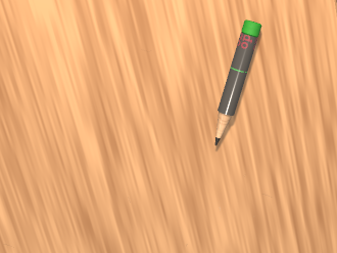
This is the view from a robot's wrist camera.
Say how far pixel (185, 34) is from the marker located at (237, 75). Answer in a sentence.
The distance of pixel (185, 34) from the marker located at (237, 75) is about 5.1 cm.

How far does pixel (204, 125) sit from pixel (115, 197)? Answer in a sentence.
The real-world distance between pixel (115, 197) and pixel (204, 125) is approximately 9.8 cm.

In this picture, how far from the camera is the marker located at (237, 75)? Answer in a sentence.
The camera is separated from the marker located at (237, 75) by 32.2 cm.

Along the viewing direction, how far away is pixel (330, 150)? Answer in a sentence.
The estimated depth of pixel (330, 150) from the camera is 34.6 cm.

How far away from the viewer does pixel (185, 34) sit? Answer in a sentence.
Along the camera's viewing axis, pixel (185, 34) is 33.1 cm out.

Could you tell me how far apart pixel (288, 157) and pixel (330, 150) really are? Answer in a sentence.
The direct distance between pixel (288, 157) and pixel (330, 150) works out to 3.5 cm.

